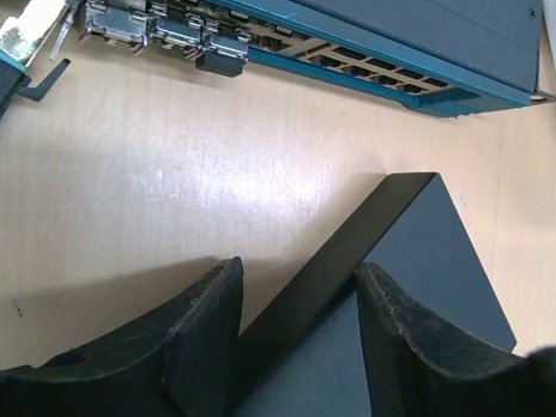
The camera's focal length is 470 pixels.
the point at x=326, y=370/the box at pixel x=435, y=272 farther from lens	box at pixel x=435, y=272
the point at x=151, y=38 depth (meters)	0.119
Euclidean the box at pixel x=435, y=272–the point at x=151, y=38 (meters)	0.127
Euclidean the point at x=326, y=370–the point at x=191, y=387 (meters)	0.065
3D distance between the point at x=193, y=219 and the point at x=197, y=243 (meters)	0.008
